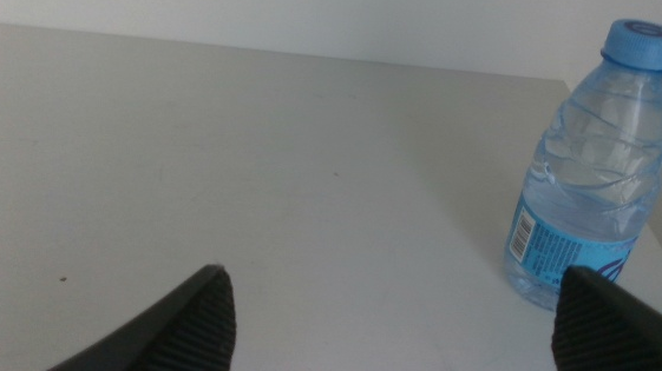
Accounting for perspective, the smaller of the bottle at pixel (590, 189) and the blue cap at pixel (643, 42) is the blue cap.
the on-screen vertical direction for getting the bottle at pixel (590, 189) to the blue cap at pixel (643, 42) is up
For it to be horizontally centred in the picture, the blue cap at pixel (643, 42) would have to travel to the left.
